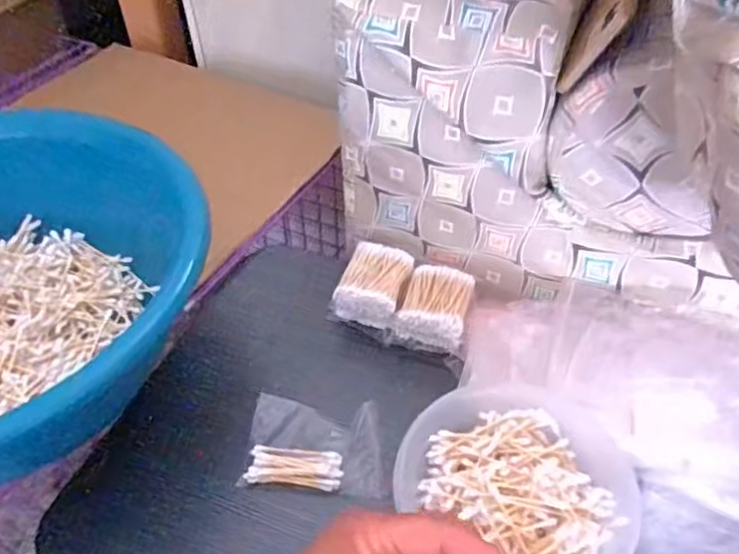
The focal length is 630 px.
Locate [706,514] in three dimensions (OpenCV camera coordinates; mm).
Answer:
(259, 182, 484)

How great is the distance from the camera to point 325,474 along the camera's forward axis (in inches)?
20.41

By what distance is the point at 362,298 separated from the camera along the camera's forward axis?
23.56 inches

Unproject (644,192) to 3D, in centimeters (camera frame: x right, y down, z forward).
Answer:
(22.1, -6.7, 50.7)

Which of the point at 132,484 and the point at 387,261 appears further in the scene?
the point at 387,261

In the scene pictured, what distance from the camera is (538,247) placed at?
23.04 inches

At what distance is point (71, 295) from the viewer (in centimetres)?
61.5

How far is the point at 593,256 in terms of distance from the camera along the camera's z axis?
0.57 meters

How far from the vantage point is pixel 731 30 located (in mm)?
296

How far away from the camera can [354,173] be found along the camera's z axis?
24.34 inches

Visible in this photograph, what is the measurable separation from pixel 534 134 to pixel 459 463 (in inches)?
10.34

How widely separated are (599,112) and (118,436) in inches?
19.26

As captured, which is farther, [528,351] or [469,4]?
[528,351]

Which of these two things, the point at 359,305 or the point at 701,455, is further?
the point at 359,305

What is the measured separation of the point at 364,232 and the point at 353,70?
179mm

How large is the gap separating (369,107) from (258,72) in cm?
43.7

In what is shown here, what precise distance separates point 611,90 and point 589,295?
19.3cm

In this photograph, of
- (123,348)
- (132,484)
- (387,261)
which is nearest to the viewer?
(123,348)

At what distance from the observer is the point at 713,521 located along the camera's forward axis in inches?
18.94

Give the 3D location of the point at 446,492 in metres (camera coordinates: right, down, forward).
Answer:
(0.056, 0.157, 0.460)

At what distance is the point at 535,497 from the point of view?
0.45 meters

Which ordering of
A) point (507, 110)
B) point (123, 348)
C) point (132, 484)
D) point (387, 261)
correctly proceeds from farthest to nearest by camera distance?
point (387, 261)
point (132, 484)
point (507, 110)
point (123, 348)

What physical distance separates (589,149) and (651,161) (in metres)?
0.05
